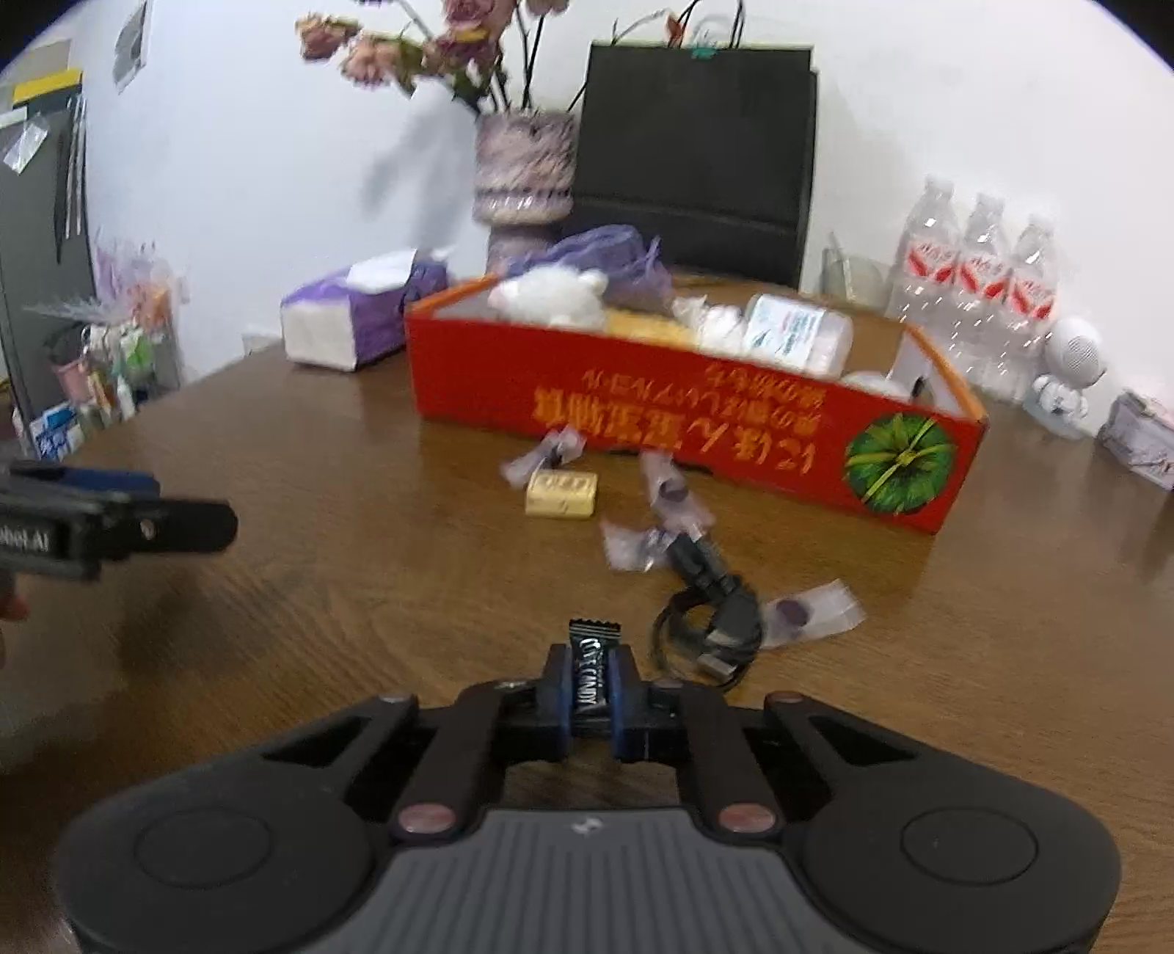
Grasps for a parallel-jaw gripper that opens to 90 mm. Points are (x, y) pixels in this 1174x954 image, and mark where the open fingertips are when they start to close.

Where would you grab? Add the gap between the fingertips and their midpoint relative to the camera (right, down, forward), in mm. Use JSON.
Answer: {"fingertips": [[508, 493], [620, 514]], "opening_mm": 56, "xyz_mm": [-13, -12, 260]}

